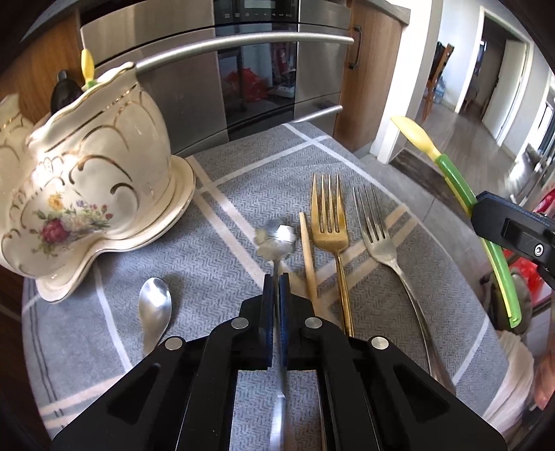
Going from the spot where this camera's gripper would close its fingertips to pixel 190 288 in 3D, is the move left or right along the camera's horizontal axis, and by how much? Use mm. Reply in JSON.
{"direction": "left", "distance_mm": 56}

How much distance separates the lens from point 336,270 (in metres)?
0.133

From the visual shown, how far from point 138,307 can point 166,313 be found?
0.024 m

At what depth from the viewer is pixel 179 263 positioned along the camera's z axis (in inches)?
5.37

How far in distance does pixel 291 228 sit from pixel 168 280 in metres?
0.093

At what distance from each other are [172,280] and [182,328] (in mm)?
34

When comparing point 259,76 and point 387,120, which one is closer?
point 259,76

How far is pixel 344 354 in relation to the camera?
62mm

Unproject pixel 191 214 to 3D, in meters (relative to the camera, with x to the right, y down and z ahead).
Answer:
(-0.068, -0.012, 0.160)

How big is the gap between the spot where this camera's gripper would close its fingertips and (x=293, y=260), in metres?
0.020

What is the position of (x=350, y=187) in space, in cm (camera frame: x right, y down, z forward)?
(6.3, -3.6, 17.6)

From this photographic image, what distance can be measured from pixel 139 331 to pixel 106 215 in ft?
0.250

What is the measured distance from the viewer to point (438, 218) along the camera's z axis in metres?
0.815

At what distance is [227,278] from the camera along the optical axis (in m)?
0.131

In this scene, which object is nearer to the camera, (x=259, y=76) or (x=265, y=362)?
(x=265, y=362)

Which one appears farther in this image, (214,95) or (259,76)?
(259,76)

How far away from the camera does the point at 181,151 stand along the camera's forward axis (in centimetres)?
34.6

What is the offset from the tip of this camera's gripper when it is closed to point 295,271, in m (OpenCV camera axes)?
(0.011, -0.008, 0.004)

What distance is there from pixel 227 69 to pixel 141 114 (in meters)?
0.297

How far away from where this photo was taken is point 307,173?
0.185 m

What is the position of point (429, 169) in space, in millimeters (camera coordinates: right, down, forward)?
(930, -369, 1032)

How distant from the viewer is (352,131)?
0.750m

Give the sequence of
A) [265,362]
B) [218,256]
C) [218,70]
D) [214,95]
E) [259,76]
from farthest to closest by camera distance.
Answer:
[259,76] → [214,95] → [218,70] → [218,256] → [265,362]

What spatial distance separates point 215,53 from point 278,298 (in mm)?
366

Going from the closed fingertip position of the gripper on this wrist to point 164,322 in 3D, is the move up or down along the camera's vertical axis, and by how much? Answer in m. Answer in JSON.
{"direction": "down", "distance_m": 0.024}

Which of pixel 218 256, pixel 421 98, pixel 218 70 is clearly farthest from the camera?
pixel 421 98

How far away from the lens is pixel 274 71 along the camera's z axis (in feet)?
1.156
